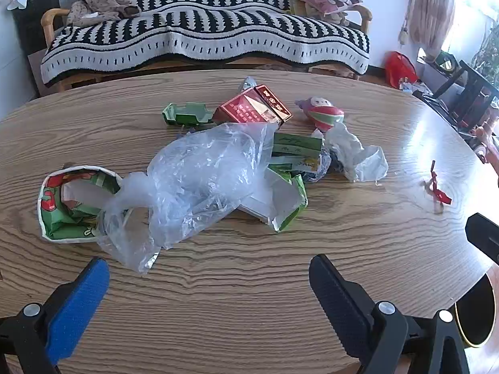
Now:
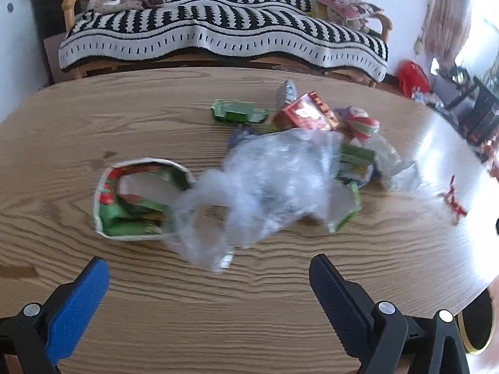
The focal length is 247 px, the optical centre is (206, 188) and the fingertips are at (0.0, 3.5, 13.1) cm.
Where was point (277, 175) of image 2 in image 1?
[198, 173]
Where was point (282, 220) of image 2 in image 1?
[203, 219]
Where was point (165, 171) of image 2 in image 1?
[97, 177]
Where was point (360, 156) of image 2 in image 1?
[306, 146]
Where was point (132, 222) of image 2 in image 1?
[75, 226]
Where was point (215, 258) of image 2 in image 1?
[143, 259]
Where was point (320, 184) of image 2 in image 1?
[247, 179]
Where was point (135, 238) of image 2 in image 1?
[74, 241]
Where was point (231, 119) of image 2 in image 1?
[182, 122]
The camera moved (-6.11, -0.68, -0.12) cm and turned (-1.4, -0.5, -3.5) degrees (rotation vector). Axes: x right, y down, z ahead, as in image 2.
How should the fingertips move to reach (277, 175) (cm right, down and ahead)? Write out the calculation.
Same point in image 1: (198, 173)
Lens distortion: small
Corrected for the turn = (198, 173) rotated by (1.4, 0.5, 3.5) degrees = (201, 167)
Disparity in x = 201 − 277 = -76 px
Pixels from centre = 201 − 206 = -5 px
Depth = (focal length × move right − pixels from centre × move ahead) ÷ disparity = (247 × (-6.11) − (-5) × (-0.12)) ÷ (-76) = (-1509.17 − 0.6) ÷ (-76) = -1509.77 ÷ (-76) = 19.9 cm
Right of the camera ≈ 5.9 cm
Down from the camera ≈ -1.0 cm
Offset = (right, down, depth) − fingertips = (5.9, -1.0, 19.9) − (0.0, 3.5, 13.1) = (5.9, -4.5, 6.8) cm
Between the fingers? no
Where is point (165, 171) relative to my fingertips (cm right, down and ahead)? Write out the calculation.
Same point in image 1: (97, 177)
Lens distortion: too large to triangulate
Depth ≈ 20.1 cm
Right of the camera = (x − centre x) × depth ÷ focal length = (165 − 206) × 20.1 ÷ 247 = -3.3 cm
Down from the camera = (y − centre y) × depth ÷ focal length = (171 − 188) × 20.1 ÷ 247 = -1.4 cm
Offset = (right, down, depth) − fingertips = (-3.3, -1.4, 20.1) − (0.0, 3.5, 13.1) = (-3.3, -4.9, 7.0) cm
Between the fingers? no
